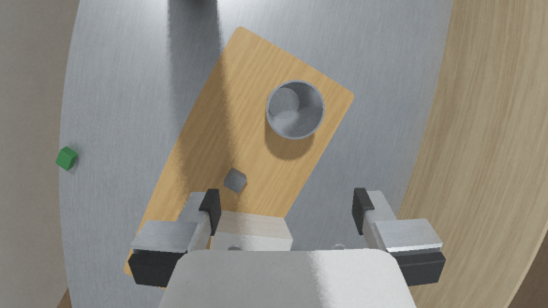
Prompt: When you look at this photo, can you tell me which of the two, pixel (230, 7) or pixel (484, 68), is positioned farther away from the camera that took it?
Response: pixel (484, 68)

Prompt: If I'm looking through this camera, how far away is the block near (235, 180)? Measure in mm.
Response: 479

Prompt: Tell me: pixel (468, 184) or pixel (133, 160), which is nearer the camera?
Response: pixel (133, 160)

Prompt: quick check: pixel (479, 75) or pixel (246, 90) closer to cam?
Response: pixel (246, 90)

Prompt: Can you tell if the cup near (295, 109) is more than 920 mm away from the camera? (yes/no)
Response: no

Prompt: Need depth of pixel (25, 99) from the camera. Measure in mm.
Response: 549

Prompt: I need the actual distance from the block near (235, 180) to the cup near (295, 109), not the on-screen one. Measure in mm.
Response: 147

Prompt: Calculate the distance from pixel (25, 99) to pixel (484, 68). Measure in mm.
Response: 1069

